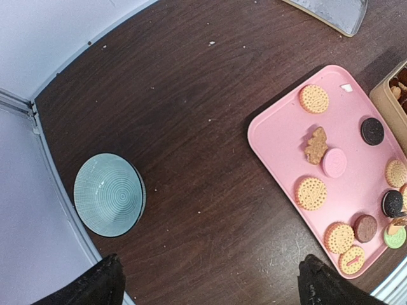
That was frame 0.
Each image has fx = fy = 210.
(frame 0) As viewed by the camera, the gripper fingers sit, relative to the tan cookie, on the left.
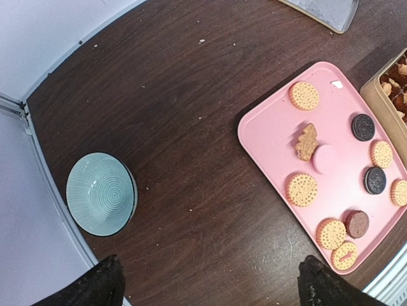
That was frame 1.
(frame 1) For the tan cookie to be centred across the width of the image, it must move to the left.
